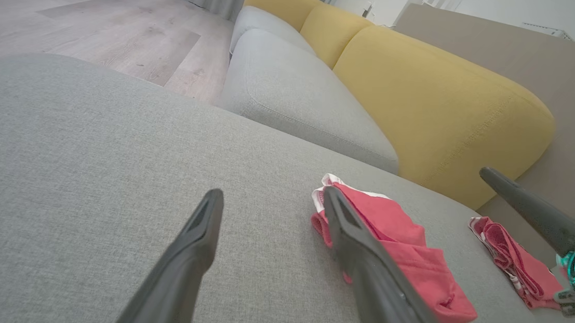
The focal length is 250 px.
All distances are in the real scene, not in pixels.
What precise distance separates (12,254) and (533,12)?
193.4 centimetres

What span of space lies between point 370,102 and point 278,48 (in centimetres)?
49.0

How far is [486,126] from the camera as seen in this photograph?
713mm

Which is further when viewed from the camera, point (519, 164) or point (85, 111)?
point (519, 164)

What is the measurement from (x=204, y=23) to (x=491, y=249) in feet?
9.59

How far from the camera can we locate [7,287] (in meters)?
0.13

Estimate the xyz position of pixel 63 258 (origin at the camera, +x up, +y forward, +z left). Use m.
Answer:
(-0.065, 0.154, 0.150)

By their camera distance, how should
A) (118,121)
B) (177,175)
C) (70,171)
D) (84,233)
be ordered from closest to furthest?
(84,233)
(70,171)
(177,175)
(118,121)

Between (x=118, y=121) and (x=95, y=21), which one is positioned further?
(x=95, y=21)

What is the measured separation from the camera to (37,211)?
0.17 meters

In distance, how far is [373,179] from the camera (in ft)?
1.56

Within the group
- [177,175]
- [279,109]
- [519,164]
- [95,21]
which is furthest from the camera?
[95,21]

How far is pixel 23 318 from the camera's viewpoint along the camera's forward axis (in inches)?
4.85

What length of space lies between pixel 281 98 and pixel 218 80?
1.02 m

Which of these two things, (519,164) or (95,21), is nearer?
(519,164)

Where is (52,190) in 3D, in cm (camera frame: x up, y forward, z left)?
(-2.2, 18.4, 18.6)

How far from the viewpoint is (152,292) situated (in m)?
0.06

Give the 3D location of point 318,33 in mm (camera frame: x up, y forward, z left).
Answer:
(1053, 2144, -254)

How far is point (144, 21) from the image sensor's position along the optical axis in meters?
1.81

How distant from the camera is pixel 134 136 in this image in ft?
0.90

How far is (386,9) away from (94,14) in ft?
6.56

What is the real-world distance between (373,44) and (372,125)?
0.67 meters

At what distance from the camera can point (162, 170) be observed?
25.1 cm
